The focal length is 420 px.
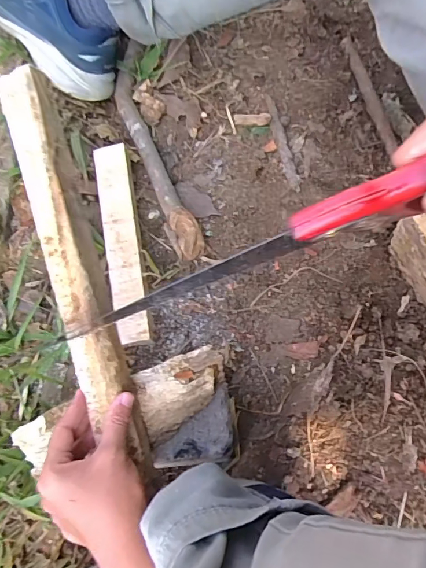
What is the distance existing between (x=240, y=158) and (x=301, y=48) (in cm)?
21.9

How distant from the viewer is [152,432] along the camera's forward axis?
44.3cm

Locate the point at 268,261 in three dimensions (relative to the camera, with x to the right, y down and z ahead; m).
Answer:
(0.076, -0.031, 0.574)

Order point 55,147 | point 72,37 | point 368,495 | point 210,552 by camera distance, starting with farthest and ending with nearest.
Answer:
point 72,37, point 368,495, point 55,147, point 210,552

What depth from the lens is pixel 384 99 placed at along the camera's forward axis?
2.218ft

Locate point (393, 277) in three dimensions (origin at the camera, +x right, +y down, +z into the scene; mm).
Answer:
(256, -9, 594)

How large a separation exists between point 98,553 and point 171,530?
9.8cm

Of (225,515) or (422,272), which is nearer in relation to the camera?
(225,515)

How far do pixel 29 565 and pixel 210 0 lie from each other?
658 millimetres

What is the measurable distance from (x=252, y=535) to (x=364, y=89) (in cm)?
65.8

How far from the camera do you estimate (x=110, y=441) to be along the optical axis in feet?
1.188

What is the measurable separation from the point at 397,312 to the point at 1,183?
0.574m

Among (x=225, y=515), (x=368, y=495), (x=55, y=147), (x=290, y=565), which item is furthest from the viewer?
(x=368, y=495)

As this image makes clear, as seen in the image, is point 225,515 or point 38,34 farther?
point 38,34

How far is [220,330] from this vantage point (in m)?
0.563

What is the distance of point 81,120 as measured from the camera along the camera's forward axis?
24.82 inches

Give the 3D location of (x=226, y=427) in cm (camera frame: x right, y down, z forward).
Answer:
(1.5, 16.1, 47.1)

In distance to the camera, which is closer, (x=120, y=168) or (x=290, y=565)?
(x=290, y=565)

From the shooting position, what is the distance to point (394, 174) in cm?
24.7

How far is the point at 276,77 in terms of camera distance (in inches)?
26.04

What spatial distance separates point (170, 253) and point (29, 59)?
13.93 inches

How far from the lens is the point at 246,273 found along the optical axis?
571 mm

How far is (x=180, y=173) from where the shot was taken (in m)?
0.626
